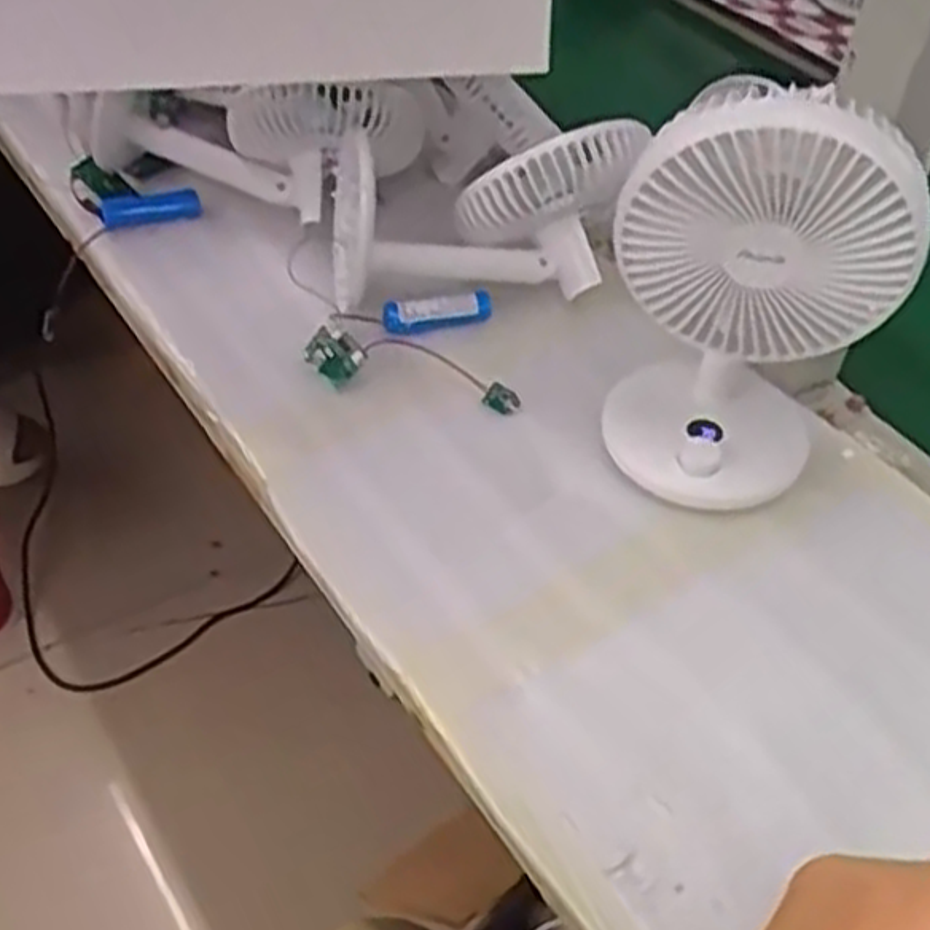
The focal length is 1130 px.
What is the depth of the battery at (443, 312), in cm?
70.1
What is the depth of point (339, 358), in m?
0.670
